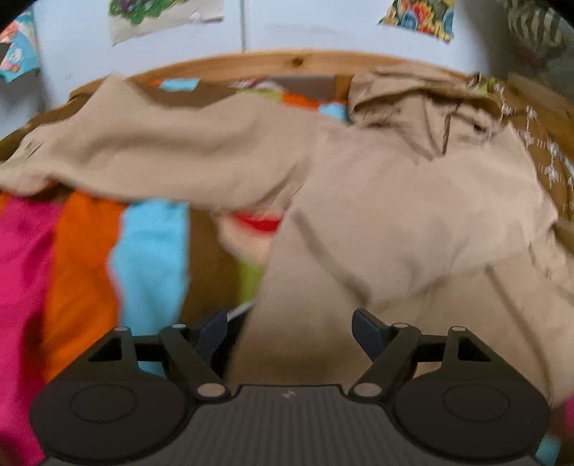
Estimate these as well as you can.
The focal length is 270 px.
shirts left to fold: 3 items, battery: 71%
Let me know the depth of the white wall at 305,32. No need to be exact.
From where the picture was taken, the white wall at 305,32 is about 469 millimeters away.

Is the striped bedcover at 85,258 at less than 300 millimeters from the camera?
Yep

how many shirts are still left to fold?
There are 3 items left to fold.

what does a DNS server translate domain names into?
IP addresses

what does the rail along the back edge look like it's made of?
It looks like it's made of wood.

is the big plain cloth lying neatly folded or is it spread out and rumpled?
It's spread out and rumpled, with creases and a twisted end.

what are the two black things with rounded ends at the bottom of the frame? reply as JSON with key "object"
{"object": "gripper fingers"}

